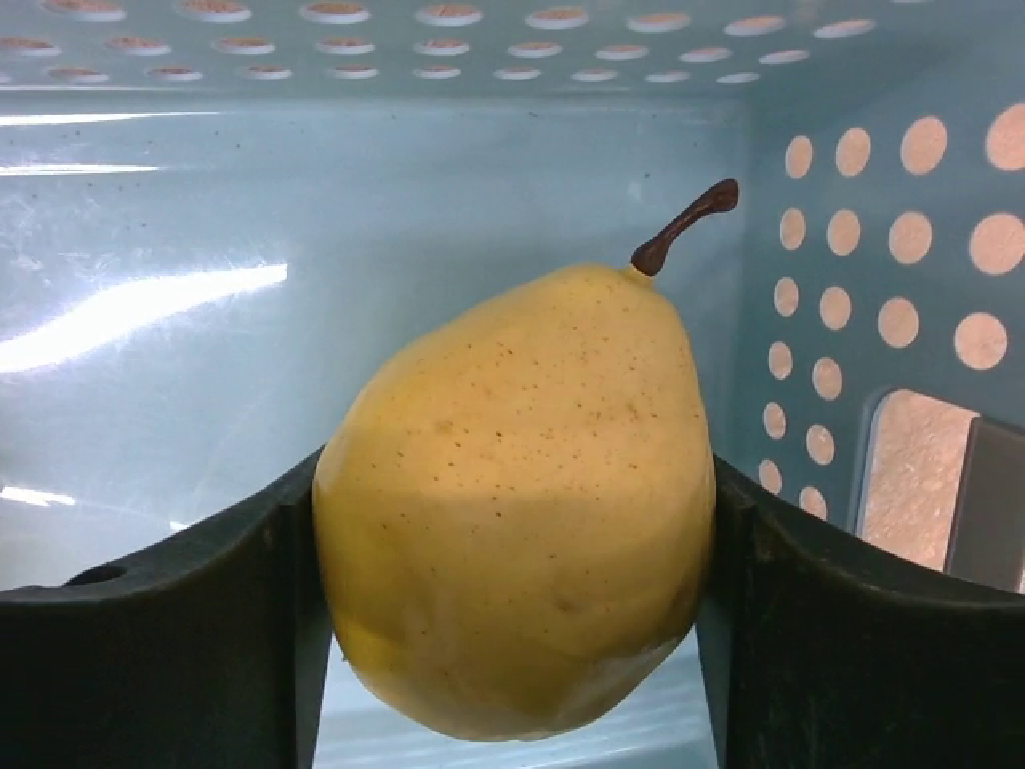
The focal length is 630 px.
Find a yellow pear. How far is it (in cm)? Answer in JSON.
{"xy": [513, 545], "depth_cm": 9.7}
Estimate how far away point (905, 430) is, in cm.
18.6
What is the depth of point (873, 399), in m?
0.118
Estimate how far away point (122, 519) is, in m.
0.146
